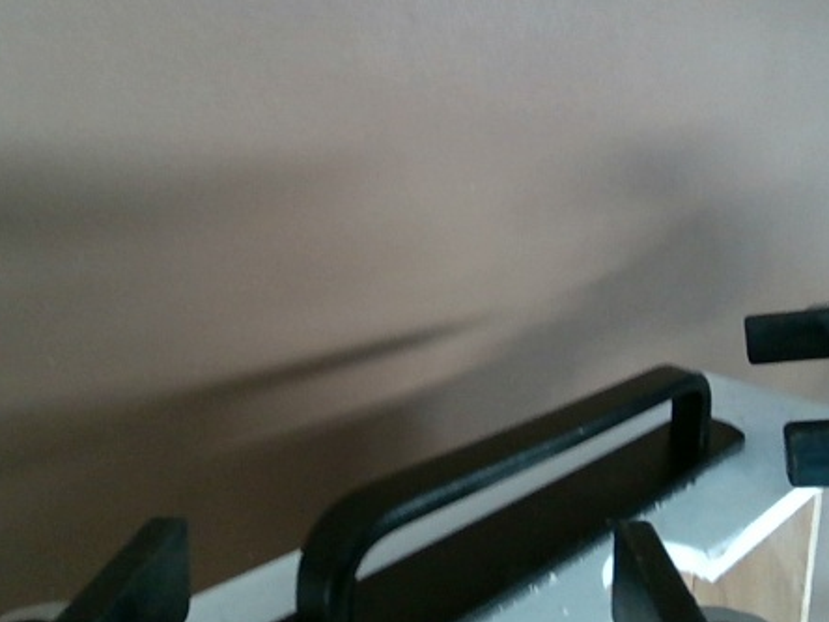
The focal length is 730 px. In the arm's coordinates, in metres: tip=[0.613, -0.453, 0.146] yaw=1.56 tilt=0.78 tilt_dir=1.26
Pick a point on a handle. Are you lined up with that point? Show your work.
Handle: at (394, 501)
Going straight down, the gripper lands at: (376, 517)
Error right in the picture ≈ 0.007 m
Error up in the picture ≈ 0.000 m
Picture right, in the arm's axes = (cos(yaw), sin(yaw)) = (cos(1.56), sin(1.56)) = (0.011, 1.000)
Picture up, in the arm's axes = (-sin(yaw), cos(yaw)) = (-1.000, 0.011)
Move = error right × picture right + error up × picture up = 0.007 × (0.011, 1.000) + 0.000 × (-1.000, 0.011) = (0.000, 0.007) m
New position = tip + move = (0.613, -0.453) + (0.000, 0.007) = (0.613, -0.446) m
Distance to move = √(0.000² + 0.007²) = 0.007 m
Lined up (within 0.02 m)? 0.007 < 0.02, so yes
